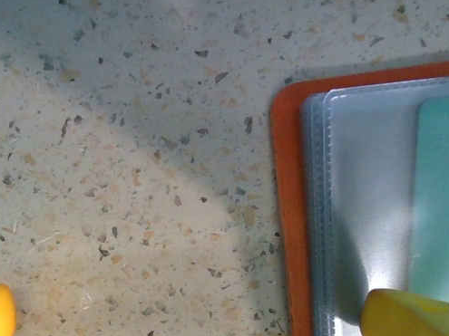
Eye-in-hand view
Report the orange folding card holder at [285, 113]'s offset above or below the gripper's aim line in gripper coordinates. Move the gripper 46 mm up.
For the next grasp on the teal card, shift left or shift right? Right.
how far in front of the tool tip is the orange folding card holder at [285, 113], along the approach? Around 1 inch to go.
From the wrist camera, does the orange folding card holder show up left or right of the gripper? I'm going with right.
